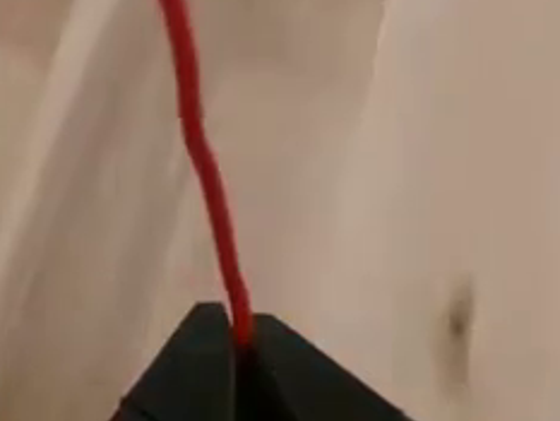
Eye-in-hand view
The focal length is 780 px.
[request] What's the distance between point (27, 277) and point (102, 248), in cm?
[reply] 2.0
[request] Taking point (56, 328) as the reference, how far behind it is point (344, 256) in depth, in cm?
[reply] 3.0
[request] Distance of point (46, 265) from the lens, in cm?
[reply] 19.2
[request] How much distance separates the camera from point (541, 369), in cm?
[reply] 23.0
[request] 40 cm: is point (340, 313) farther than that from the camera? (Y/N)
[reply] N.
